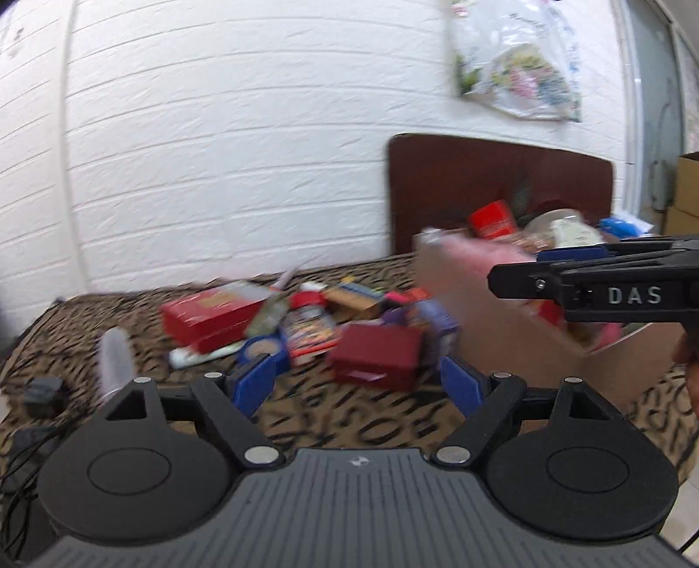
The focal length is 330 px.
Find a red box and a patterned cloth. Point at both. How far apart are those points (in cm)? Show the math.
Red box: at (372, 355), depth ≈ 25.8 cm
Patterned cloth: at (309, 411), depth ≈ 23.6 cm
Offset in the image plane ≈ 6.3 cm
Depth offset = 25.8 - 23.6 = 2.2 cm
Straight-line distance = √(offset in the image plane² + depth offset²) = √(6.3² + 2.2²) = 6.7 cm
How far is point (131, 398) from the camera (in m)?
0.072
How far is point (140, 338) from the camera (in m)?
0.324
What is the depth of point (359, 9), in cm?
41.7
